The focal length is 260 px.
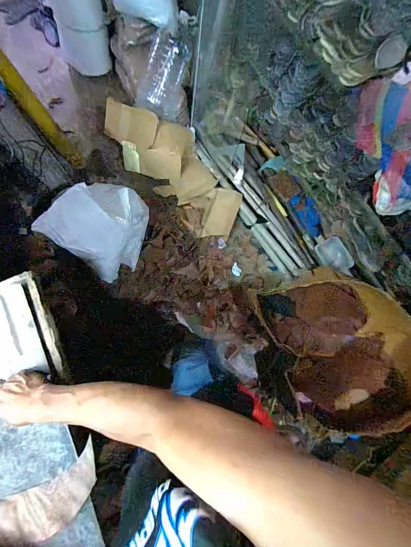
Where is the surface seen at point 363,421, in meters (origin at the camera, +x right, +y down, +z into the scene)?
(0.666, 0.626, 1.118)

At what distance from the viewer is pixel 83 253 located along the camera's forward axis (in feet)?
3.40

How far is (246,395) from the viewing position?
1348 mm

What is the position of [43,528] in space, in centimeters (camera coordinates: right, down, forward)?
(-29.0, 45.6, 45.0)

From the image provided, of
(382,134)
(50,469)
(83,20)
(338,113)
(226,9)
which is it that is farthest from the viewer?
(83,20)

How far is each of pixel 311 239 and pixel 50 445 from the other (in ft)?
4.39

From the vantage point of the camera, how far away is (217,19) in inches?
44.72

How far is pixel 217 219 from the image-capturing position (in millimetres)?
1430

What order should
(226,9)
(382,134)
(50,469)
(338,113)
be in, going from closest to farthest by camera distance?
(50,469) < (382,134) < (338,113) < (226,9)

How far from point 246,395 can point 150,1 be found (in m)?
1.89

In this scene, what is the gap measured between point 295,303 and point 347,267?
315mm

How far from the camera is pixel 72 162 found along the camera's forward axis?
132.8 centimetres

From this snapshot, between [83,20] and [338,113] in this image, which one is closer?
[338,113]

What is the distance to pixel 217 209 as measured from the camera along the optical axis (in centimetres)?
141.7

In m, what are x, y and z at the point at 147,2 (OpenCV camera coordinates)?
(-0.259, -1.195, 1.124)

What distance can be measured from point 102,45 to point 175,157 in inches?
34.60

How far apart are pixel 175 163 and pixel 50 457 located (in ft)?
4.42

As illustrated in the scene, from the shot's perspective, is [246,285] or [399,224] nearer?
[399,224]

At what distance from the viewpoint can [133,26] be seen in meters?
1.28

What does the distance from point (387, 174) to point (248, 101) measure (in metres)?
0.84

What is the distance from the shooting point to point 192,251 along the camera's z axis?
1.42 meters

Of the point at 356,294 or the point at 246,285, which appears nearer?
the point at 356,294

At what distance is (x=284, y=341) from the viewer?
1.32 m
